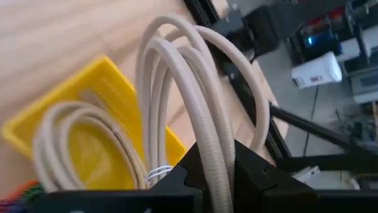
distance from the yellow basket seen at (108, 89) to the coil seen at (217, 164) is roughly 217 millimeters
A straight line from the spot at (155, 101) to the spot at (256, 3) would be 3546 millimeters long.
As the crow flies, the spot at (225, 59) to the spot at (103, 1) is 266 millimeters.
